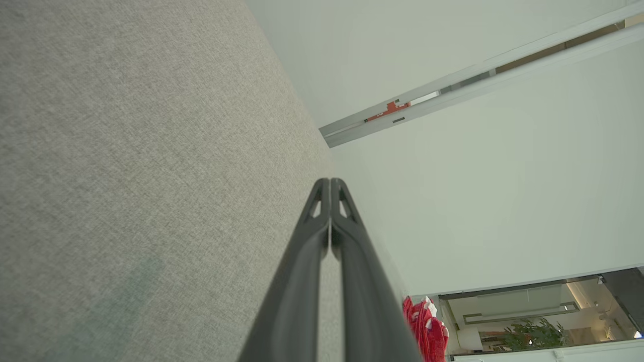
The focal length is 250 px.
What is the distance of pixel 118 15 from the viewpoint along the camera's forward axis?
0.162 m

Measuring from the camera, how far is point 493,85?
0.615 metres

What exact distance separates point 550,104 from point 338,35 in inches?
22.71

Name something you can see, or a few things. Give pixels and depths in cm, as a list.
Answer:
- garment (425, 329): 50.6 cm

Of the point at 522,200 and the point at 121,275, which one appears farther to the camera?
the point at 522,200

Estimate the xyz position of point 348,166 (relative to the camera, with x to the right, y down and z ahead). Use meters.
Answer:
(0.093, -0.022, 0.826)

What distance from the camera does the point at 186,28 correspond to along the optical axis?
0.215 m

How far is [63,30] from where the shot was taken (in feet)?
0.424

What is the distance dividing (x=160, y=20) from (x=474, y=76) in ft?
2.236

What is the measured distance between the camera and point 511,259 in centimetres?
94.2

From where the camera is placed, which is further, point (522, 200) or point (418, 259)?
point (418, 259)

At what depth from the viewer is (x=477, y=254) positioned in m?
0.956

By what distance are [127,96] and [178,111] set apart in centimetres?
3.4

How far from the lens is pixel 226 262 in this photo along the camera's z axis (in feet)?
0.597

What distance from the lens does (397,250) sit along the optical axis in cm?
102.0

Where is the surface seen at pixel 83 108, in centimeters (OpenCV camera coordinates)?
(-13.1, -3.5, 12.9)

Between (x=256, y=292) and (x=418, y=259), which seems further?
(x=418, y=259)

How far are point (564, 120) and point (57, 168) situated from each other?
944 mm
